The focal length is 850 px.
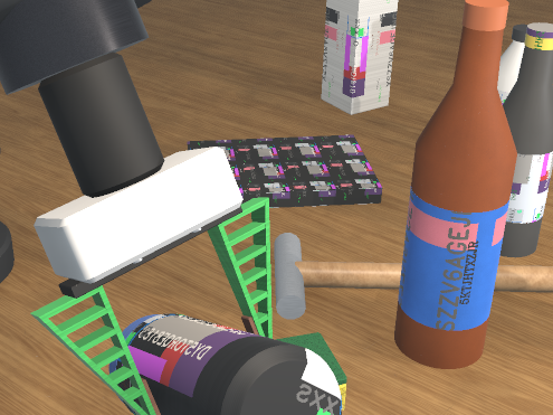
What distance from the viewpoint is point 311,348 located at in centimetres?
69.1

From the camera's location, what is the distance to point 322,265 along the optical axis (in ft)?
2.671

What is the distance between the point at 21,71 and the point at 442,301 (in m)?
0.431

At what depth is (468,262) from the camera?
67.7 cm

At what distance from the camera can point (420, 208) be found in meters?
0.675

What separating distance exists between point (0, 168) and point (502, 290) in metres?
0.606

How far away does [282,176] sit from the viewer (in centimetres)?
98.8

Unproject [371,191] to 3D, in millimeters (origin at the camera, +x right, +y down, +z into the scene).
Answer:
(107, -18, 971)

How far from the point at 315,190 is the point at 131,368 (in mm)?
572

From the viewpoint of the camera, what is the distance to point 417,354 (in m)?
0.730

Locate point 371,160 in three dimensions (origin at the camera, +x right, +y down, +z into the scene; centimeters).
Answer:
(11.9, -5.9, 107.8)

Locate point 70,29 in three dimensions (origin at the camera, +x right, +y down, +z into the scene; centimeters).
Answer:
(-8.9, -7.7, 36.2)

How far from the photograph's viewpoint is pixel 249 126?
3.810 ft

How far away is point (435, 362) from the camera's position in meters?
0.726

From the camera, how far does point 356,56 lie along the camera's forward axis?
3.822ft
